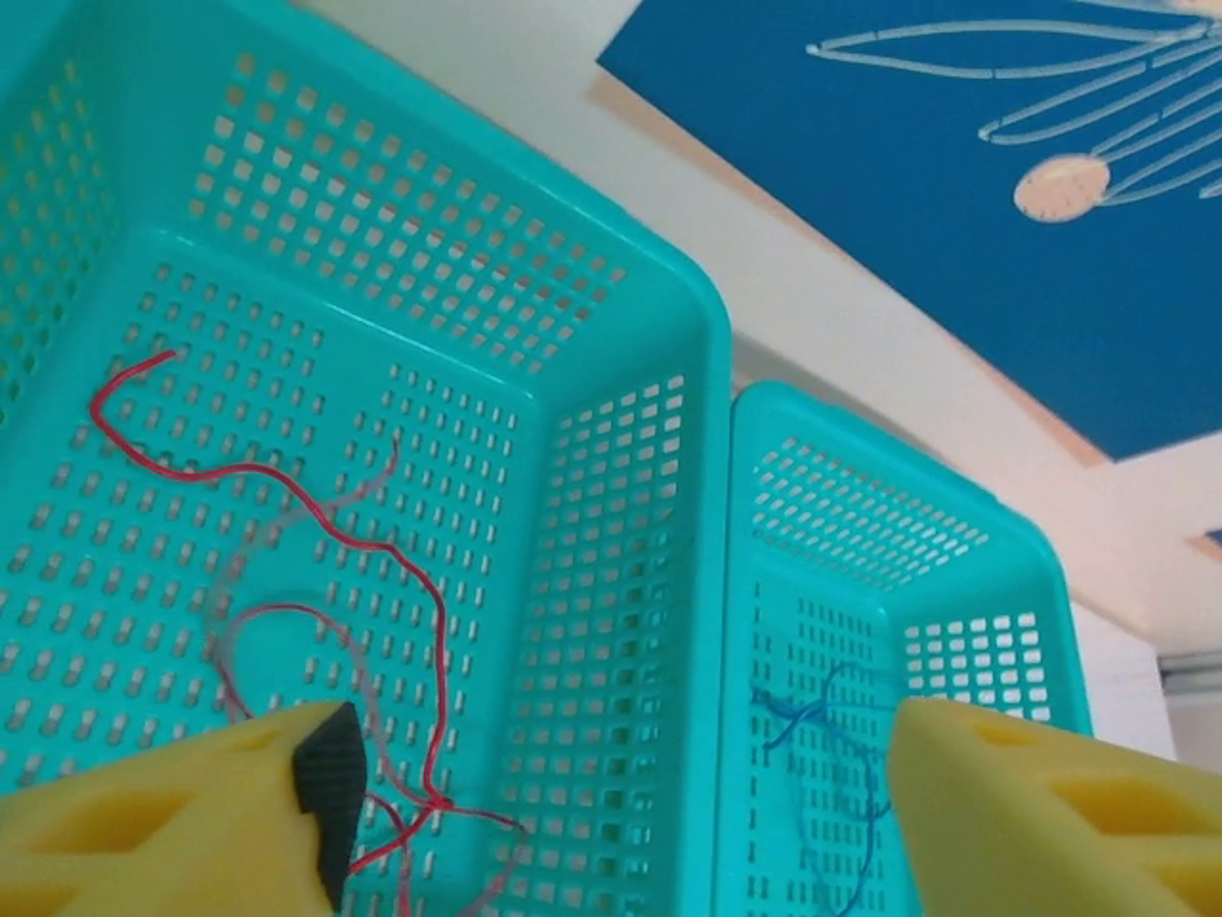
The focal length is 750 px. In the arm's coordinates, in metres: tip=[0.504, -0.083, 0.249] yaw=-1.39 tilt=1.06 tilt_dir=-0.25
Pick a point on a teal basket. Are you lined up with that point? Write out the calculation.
Teal basket: pixel (235, 190)
Spot straight below the gripper: (240, 797)
Error right in the picture ~ -0.054 m
Error up in the picture ~ 0.213 m
Picture right, in the arm's axes = (cos(yaw), sin(yaw)) = (cos(-1.39), sin(-1.39)) = (0.180, -0.984)
Picture up, in the arm's axes = (-sin(yaw), cos(yaw)) = (0.984, 0.180)
Move = error right * picture right + error up * picture up = -0.054 * (0.180, -0.984) + 0.213 * (0.984, 0.180) = (0.200, 0.091) m
New position = tip + move = (0.504, -0.083) + (0.200, 0.091) = (0.704, 0.008) m
Length of the move = sqrt(0.200**2 + 0.091**2) = 0.220 m
Lined up (within 0.02 m)? 0.220 >= 0.02, so no
